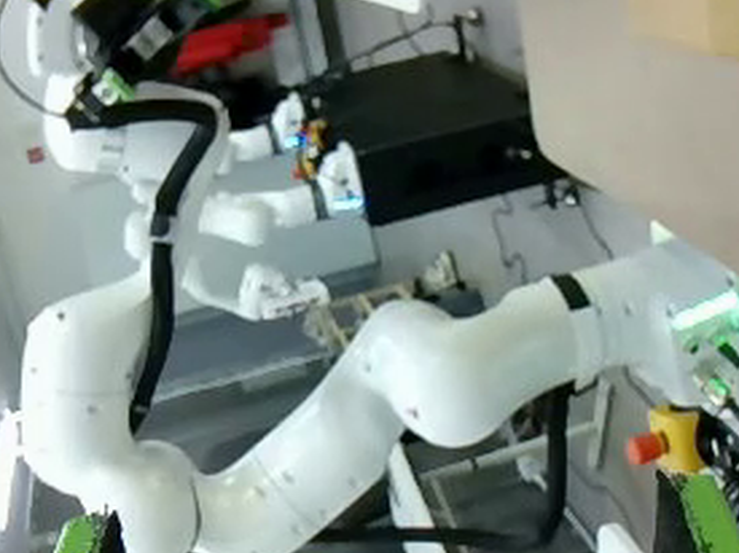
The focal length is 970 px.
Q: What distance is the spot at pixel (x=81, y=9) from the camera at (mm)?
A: 766 millimetres
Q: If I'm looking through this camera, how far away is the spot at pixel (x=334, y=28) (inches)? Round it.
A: 219 inches
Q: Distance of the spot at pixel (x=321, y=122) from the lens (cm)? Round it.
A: 295 centimetres
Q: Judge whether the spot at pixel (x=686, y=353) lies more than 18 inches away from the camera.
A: yes
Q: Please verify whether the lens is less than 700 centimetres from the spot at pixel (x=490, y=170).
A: yes
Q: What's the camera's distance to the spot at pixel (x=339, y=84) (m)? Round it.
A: 3.31 metres
